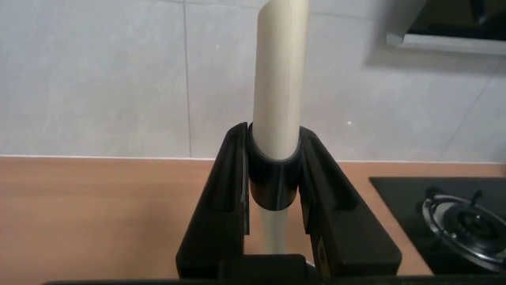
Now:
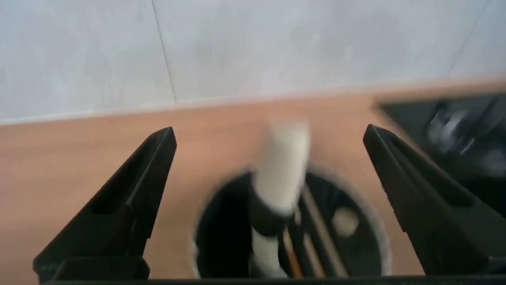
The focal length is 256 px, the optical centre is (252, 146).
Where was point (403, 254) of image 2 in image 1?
out of view
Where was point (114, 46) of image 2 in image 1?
[144, 104]
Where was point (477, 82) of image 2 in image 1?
[469, 164]
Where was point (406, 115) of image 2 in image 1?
[402, 191]
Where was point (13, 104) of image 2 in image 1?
[42, 143]
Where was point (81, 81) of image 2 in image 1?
[108, 130]
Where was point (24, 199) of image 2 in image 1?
[43, 243]
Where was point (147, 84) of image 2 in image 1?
[167, 138]
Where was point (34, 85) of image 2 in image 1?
[65, 129]
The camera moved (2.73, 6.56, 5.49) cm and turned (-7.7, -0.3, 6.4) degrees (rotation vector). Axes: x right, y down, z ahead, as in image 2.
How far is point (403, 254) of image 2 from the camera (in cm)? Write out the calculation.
In image 1: out of view, so can't triangulate
Estimated depth: about 38.5 cm
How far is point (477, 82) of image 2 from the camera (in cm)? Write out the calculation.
In image 1: (469, 164)
Lens distortion: too large to triangulate
Estimated depth: about 79.8 cm
